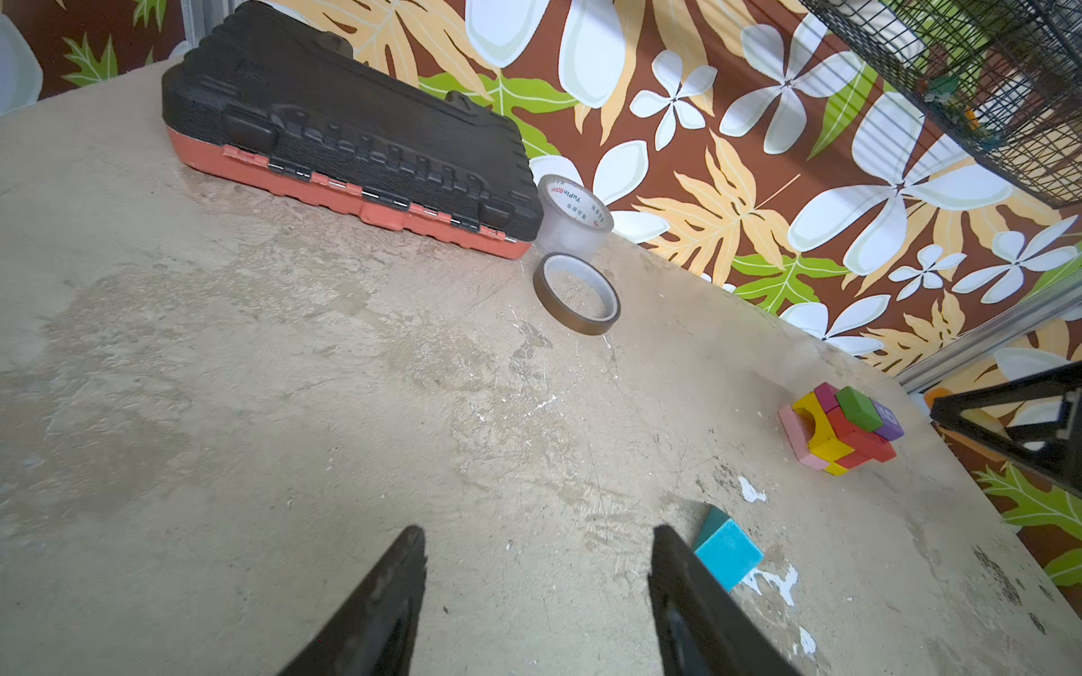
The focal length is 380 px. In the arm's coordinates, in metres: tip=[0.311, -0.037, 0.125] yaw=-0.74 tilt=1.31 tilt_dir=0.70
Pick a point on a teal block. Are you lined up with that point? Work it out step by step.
Teal block: at (728, 552)
Going straight down, the gripper lands at: (417, 646)
Error right in the picture: about 0.187 m
Error up in the picture: about 0.055 m
Picture right, in the arm's axes = (cos(yaw), sin(yaw)) = (cos(-0.74), sin(-0.74)) = (0.738, -0.674)
Picture up, in the arm's axes = (-sin(yaw), cos(yaw)) = (0.674, 0.738)
Move = error right * picture right + error up * picture up = 0.187 * (0.738, -0.674) + 0.055 * (0.674, 0.738) = (0.175, -0.085) m
Target = tip + move = (0.311, -0.037) + (0.175, -0.085) = (0.486, -0.122) m
Distance to move = sqrt(0.175^2 + (-0.085)^2) = 0.195 m
Lined up (within 0.02 m)? 0.195 >= 0.02, so no
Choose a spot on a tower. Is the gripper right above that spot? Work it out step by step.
Tower: at (843, 430)
Going straight down, the gripper lands at: (417, 646)
Error right in the picture: about 0.354 m
Error up in the picture: about 0.169 m
Picture right, in the arm's axes = (cos(yaw), sin(yaw)) = (cos(-0.74), sin(-0.74)) = (0.738, -0.674)
Picture up, in the arm's axes = (-sin(yaw), cos(yaw)) = (0.674, 0.738)
Move = error right * picture right + error up * picture up = 0.354 * (0.738, -0.674) + 0.169 * (0.674, 0.738) = (0.375, -0.114) m
Target = tip + move = (0.311, -0.037) + (0.375, -0.114) = (0.686, -0.151) m
Distance to move = sqrt(0.375^2 + (-0.114)^2) = 0.392 m
Lined up (within 0.02 m)? 0.392 >= 0.02, so no
